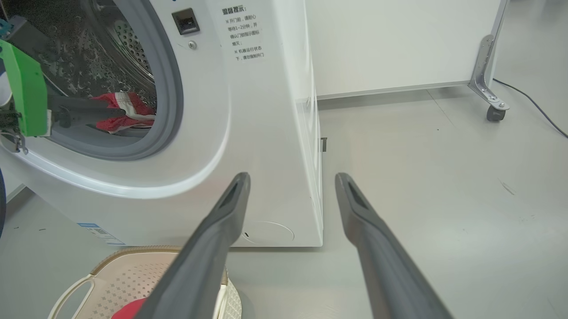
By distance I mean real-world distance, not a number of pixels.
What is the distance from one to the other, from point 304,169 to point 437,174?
461 millimetres

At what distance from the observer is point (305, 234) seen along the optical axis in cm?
41.0

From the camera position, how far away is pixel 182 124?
28.6 centimetres

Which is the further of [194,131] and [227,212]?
[194,131]

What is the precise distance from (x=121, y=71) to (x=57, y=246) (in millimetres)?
572

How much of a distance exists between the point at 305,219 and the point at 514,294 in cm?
37.6

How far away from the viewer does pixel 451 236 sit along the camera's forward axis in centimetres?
44.0

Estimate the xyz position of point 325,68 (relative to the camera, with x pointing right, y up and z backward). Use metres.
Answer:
(0.147, 0.319, -0.782)

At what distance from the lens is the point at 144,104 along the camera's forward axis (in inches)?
15.91

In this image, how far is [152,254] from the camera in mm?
387

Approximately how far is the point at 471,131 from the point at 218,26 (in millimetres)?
793

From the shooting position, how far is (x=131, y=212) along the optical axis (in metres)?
0.416

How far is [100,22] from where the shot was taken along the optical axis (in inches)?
20.09

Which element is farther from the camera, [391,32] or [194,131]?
[391,32]

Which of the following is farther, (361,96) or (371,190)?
(361,96)

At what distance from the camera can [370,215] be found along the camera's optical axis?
0.259 ft

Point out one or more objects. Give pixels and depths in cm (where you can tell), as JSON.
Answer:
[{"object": "castor", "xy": [492, 111], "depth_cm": 66.6}, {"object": "cable", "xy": [548, 118]}, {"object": "washing machine", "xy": [266, 133], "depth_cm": 26.2}, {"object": "garment", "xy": [140, 106], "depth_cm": 39.0}]

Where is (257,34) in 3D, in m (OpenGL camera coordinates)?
(-0.023, 0.109, -0.191)
